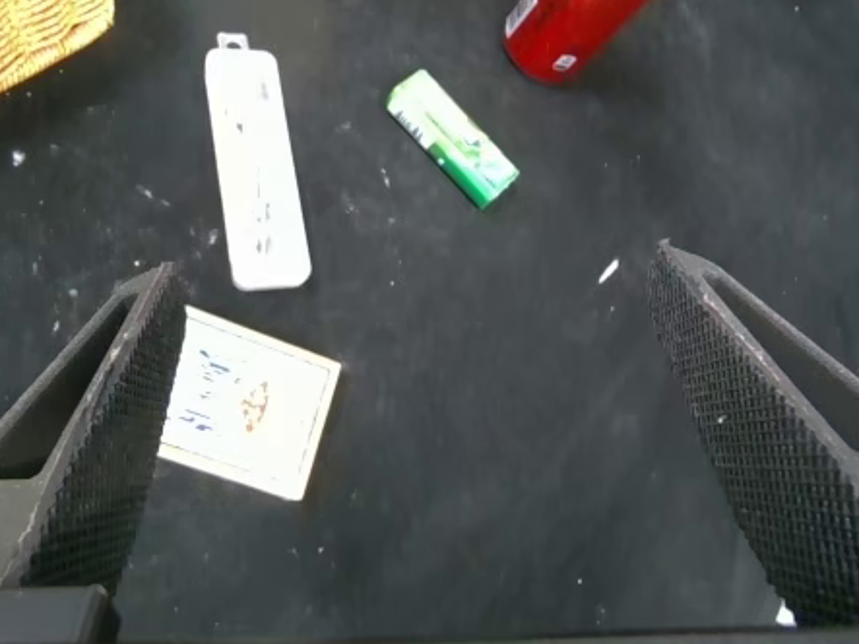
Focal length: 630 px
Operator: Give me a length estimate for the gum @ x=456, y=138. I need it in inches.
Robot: around 3.2 inches
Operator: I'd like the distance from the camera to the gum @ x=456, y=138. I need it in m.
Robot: I'd say 0.345 metres.
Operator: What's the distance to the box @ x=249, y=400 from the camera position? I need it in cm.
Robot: I'd estimate 26.2 centimetres.
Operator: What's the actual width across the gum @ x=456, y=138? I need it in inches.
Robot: It's about 1.2 inches across.
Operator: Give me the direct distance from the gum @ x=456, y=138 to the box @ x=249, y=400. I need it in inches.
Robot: Straight line: 7.2 inches.
